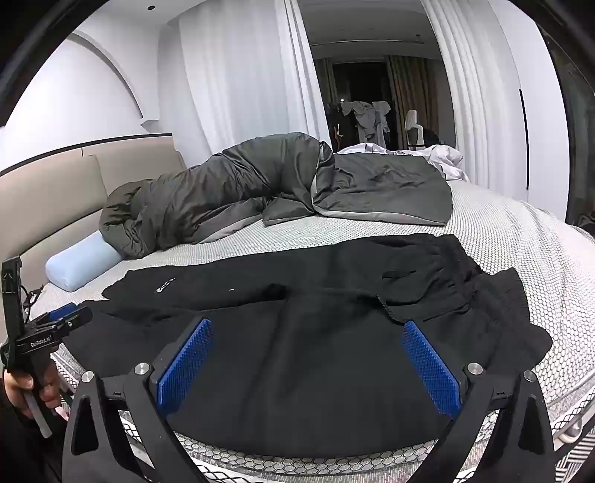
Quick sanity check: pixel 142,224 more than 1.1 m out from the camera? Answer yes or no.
No.
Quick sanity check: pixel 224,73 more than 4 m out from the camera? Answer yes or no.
No.
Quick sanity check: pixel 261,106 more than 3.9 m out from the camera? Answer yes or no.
No.
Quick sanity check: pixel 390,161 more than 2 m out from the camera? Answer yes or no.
No.
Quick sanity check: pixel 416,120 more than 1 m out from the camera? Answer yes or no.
Yes.
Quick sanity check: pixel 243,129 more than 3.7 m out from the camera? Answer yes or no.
No.
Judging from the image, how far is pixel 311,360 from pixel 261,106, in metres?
2.03 m.
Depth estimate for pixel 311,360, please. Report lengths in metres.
0.21 m.
